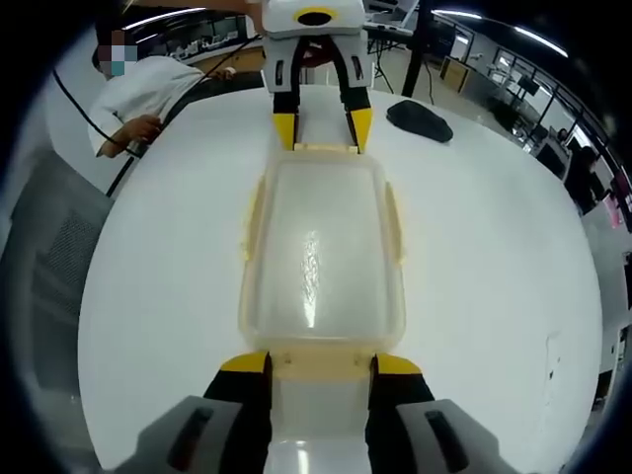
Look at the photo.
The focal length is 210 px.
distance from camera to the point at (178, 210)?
17.0 centimetres

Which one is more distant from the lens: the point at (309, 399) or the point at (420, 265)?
the point at (420, 265)

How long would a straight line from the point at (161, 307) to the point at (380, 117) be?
34.9 centimetres

